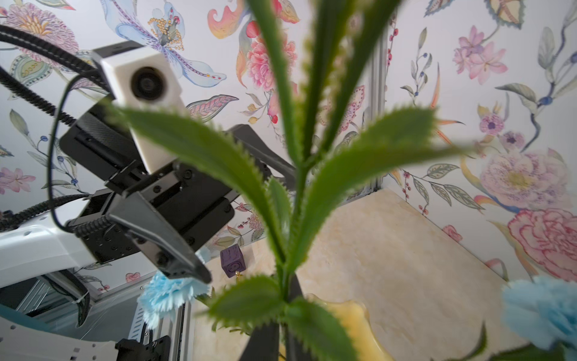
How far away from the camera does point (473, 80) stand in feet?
1.246

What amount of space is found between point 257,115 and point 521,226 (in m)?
0.606

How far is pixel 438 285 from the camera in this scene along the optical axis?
1.508 feet

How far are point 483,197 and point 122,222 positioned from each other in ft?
2.001

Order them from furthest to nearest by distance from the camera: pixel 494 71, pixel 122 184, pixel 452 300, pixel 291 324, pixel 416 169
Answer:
pixel 416 169 > pixel 452 300 > pixel 494 71 > pixel 122 184 > pixel 291 324

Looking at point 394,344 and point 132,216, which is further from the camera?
point 394,344

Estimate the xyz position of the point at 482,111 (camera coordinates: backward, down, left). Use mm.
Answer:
(-381, -109, -380)

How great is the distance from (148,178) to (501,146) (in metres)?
0.554

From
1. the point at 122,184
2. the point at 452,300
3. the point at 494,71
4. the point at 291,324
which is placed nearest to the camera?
the point at 291,324

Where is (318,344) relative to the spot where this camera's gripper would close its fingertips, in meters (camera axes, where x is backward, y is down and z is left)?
(0.037, -0.005, -0.010)

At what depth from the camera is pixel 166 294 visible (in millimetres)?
166

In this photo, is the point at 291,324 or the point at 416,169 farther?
the point at 416,169

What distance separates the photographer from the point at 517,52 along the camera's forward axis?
312 mm

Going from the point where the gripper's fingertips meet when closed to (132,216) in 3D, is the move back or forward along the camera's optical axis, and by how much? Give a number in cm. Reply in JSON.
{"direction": "forward", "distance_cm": 3.6}

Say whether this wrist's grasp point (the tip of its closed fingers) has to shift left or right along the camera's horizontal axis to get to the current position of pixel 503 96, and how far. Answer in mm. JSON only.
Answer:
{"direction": "right", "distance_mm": 381}

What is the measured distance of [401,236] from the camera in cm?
57.3

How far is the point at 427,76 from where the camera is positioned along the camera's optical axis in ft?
1.509

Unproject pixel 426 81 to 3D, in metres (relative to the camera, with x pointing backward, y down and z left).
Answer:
(-0.465, -0.197, -0.335)

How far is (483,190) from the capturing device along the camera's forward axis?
42.5cm

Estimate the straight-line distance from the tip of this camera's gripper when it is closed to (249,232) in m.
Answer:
0.663

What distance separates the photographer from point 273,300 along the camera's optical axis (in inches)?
3.09

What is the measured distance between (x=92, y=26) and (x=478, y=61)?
0.729 meters

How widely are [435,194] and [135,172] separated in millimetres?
658

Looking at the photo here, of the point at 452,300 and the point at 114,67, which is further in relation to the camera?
the point at 452,300

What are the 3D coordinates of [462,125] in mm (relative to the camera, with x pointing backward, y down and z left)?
(-422, -93, -379)

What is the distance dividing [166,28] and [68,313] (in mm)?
840

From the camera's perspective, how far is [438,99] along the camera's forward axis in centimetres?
45.2
